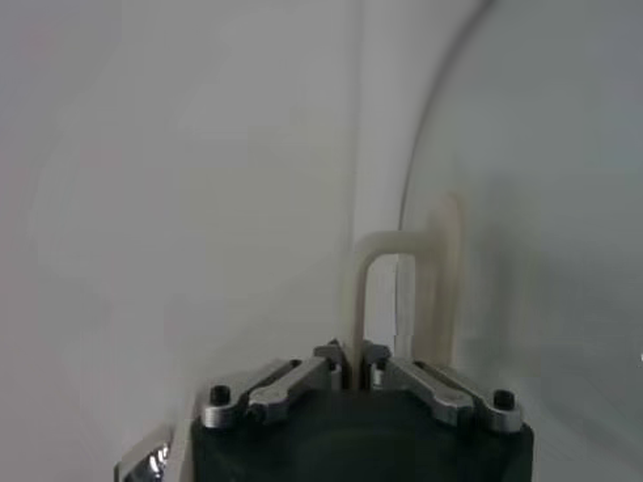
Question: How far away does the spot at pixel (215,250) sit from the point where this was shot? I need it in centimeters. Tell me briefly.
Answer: Approximately 51 cm.

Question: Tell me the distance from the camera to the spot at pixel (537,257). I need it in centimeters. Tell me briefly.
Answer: It's roughly 17 cm from the lens.

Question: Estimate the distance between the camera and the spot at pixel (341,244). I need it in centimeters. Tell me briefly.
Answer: 52 cm, roughly.

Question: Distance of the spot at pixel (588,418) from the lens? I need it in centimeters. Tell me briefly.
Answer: The spot at pixel (588,418) sits about 14 cm away.

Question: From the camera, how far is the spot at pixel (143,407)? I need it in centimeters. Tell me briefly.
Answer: The depth is 56 cm.

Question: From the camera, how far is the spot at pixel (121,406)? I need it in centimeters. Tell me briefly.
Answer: Close to 55 cm.

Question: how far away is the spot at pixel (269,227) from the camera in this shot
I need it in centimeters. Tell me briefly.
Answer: I'd estimate 51 cm.

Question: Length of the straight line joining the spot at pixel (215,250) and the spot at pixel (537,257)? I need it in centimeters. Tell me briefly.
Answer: I'd say 40 cm.

